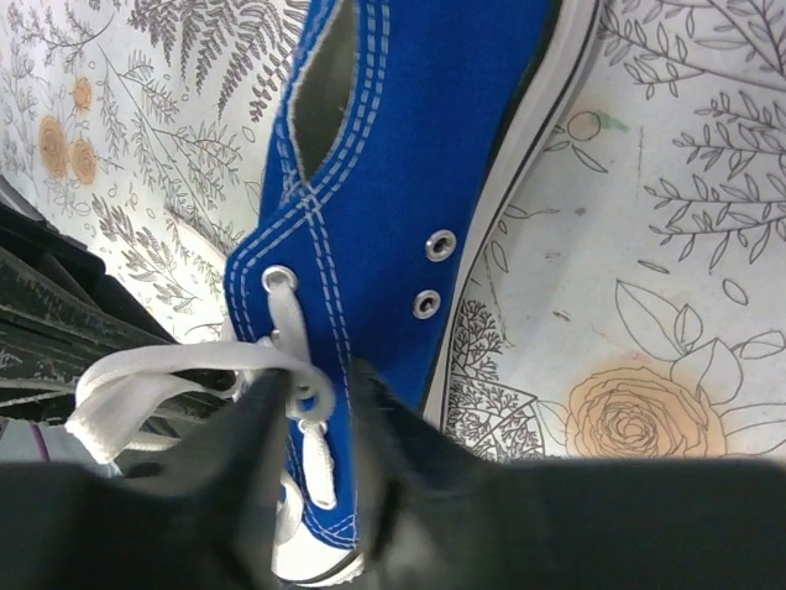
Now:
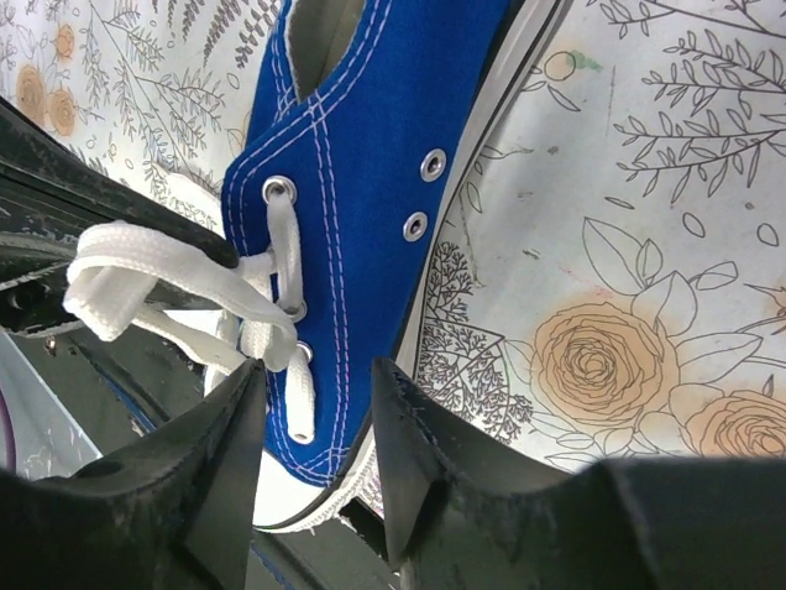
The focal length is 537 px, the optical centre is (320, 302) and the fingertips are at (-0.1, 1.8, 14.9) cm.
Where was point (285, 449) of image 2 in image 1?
[309, 514]
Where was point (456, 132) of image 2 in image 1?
[465, 210]
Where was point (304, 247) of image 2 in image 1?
[309, 330]
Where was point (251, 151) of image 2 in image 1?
[249, 242]
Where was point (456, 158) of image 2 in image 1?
[472, 228]
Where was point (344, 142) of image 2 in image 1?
[342, 231]
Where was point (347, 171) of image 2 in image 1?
[348, 257]
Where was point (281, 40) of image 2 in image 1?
[284, 123]
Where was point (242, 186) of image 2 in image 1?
[243, 275]
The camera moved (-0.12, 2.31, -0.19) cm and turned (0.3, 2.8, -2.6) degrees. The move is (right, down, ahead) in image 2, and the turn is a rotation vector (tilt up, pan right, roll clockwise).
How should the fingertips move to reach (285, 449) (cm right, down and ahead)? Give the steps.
Match in image 1: (309, 514)
Lens distortion: small
Without the rotation = (309, 514) rotated by (-0.3, -2.8, 2.6) degrees = (273, 517)
Shift in y = 517 − 449 = 68 px
Pixels from centre = 517 − 302 = 215 px
Depth = (focal length × move down − pixels from centre × move ahead) / shift = (537 × 2.31 − 215 × (-0.19)) / 68 = (1240.47 − (-40.85)) / 68 = 1281.32 / 68 = 18.8 cm
Right of the camera = (x − centre x) × depth / focal length = (285 − 320) × 18.8 / 537 = -1.2 cm
Down from the camera = (y − centre y) × depth / focal length = (449 − 302) × 18.8 / 537 = 5.1 cm
Offset = (right, down, depth) − fingertips = (-1.2, 5.1, 18.8) − (-0.1, 1.8, 14.9) = (-1.1, 3.3, 3.9) cm
Between the fingers? no
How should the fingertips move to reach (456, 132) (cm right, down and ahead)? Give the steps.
Match in image 1: (465, 210)
Lens distortion: small
Without the rotation = (465, 210) rotated by (-0.3, -2.8, 2.6) degrees = (441, 220)
Shift in y = 220 − 132 = 88 px
Pixels from centre = 220 − 302 = -82 px
Depth = (focal length × move down − pixels from centre × move ahead) / shift = (537 × 2.31 − (-82) × (-0.19)) / 88 = (1240.47 − 15.58) / 88 = 1224.89 / 88 = 13.9 cm
Right of the camera = (x − centre x) × depth / focal length = (456 − 320) × 13.9 / 537 = 3.5 cm
Down from the camera = (y − centre y) × depth / focal length = (132 − 302) × 13.9 / 537 = -4.4 cm
Offset = (right, down, depth) − fingertips = (3.5, -4.4, 13.9) − (-0.1, 1.8, 14.9) = (3.6, -6.2, -1.0) cm
Between the fingers? no
